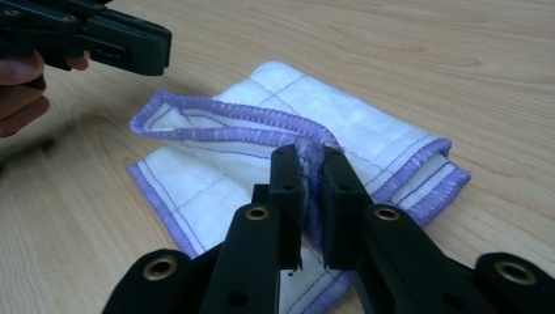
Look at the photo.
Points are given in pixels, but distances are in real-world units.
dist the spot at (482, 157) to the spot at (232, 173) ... 14 cm
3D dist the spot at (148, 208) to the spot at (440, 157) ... 17 cm
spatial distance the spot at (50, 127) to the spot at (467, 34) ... 37 cm
